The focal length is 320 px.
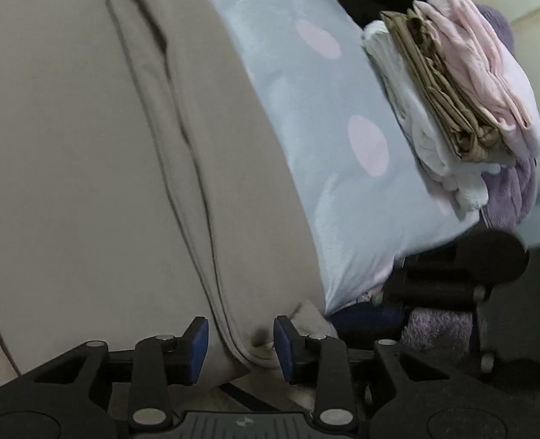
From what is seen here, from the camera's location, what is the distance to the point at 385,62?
39.3 centimetres

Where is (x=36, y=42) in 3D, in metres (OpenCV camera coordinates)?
(-0.165, -0.136, 0.158)

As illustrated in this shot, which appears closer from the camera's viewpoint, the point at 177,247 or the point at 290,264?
the point at 177,247

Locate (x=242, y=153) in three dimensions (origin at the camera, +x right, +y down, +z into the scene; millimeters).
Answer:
(-18, -45, 212)

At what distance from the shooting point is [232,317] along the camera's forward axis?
0.176 m

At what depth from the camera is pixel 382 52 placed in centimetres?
39.2

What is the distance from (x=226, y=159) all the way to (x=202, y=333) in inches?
4.71

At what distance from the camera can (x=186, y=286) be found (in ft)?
0.561

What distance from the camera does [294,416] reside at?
57 millimetres

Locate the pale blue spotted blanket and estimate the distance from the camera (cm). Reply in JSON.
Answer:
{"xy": [285, 104], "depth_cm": 27.0}

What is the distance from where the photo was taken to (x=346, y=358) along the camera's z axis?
0.086m

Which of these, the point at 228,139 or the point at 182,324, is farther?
the point at 228,139

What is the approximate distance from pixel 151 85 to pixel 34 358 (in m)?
0.182

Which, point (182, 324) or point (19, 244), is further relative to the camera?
point (182, 324)

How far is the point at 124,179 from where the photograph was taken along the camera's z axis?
167mm

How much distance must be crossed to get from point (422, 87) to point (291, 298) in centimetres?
30.9

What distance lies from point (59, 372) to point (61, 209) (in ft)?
0.343

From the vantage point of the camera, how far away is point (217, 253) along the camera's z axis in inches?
7.28
